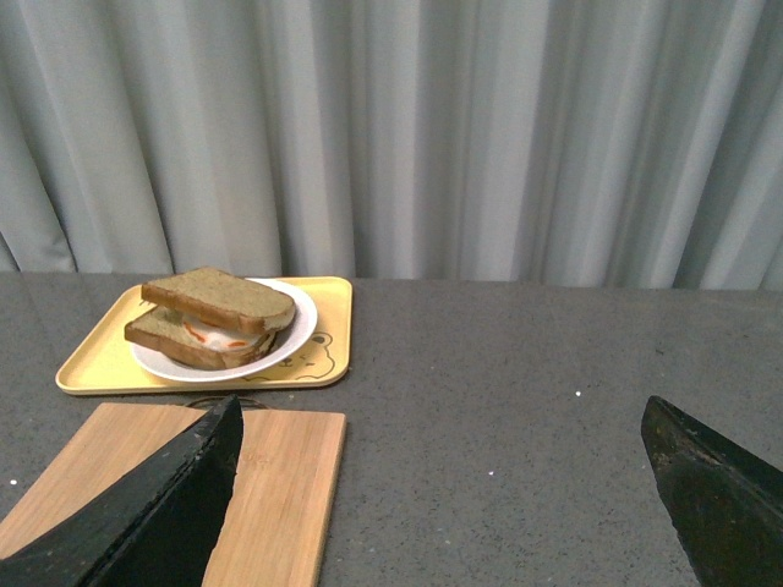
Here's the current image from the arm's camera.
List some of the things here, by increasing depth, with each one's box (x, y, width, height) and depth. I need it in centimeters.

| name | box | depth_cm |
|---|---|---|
| wooden cutting board | [0, 404, 346, 183] | 34.9 |
| sandwich | [125, 267, 171, 102] | 50.2 |
| white plate | [131, 279, 187, 104] | 55.3 |
| yellow tray | [55, 276, 297, 119] | 55.4 |
| gray curtain | [0, 0, 783, 289] | 61.5 |

